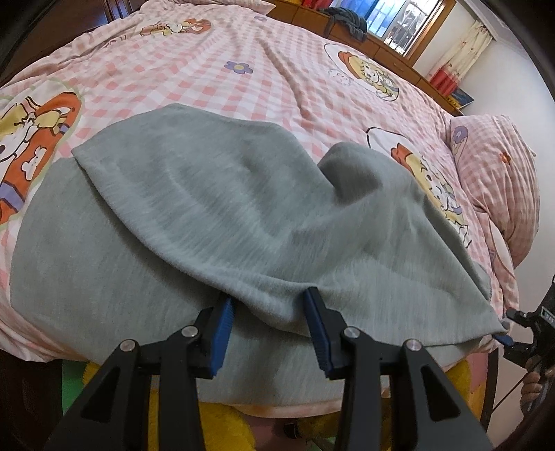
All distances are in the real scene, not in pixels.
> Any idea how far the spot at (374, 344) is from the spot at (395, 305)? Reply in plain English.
~11.0 centimeters
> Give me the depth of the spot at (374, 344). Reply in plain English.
Around 6.7 centimeters.
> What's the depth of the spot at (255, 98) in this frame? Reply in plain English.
About 25.1 centimeters from the camera.
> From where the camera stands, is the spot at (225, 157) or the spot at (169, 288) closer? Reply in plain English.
The spot at (169, 288), it seems.
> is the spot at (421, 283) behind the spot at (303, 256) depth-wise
Yes.
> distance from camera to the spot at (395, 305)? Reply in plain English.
About 15.1 centimeters.
